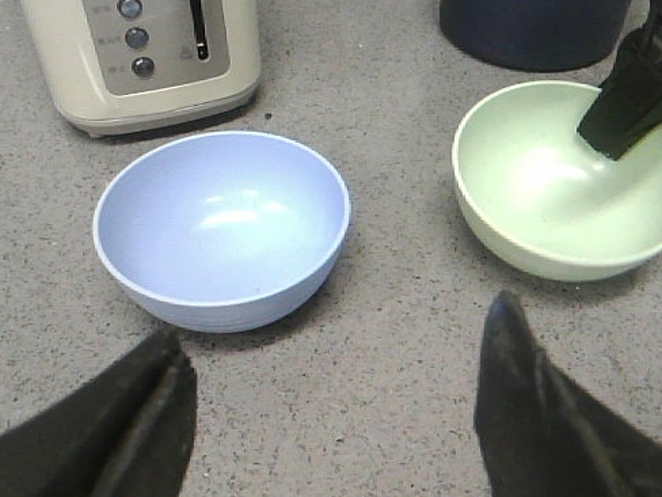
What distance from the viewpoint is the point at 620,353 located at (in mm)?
356

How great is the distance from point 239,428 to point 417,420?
0.087m

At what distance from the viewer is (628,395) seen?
33.8 cm

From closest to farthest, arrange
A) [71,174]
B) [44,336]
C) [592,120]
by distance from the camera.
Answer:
[44,336] < [592,120] < [71,174]

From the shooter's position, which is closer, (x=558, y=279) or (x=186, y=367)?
(x=186, y=367)

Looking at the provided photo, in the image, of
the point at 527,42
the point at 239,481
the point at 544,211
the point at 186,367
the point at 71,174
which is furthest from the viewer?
the point at 527,42

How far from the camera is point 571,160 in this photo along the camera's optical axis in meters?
0.431

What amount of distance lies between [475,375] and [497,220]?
113 mm

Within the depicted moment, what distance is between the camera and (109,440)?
0.077 meters

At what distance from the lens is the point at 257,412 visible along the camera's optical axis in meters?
0.334

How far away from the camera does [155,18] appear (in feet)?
1.359

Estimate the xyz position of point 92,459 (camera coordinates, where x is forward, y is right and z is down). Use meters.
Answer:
(0.072, -0.025, 0.022)

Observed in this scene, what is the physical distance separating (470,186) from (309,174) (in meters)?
0.100

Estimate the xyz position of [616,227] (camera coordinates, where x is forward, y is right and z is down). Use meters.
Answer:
(0.410, 0.176, -0.013)

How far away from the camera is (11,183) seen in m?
0.450

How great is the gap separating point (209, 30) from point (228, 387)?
0.232 meters

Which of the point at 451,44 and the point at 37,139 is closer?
the point at 37,139

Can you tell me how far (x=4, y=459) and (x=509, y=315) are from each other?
0.266ft

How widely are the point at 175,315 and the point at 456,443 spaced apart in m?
0.147

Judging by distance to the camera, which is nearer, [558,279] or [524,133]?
[558,279]

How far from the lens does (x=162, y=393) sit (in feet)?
0.313

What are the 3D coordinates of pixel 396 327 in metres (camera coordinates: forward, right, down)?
(0.368, 0.036, 0.044)

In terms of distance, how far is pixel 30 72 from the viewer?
54.1 cm
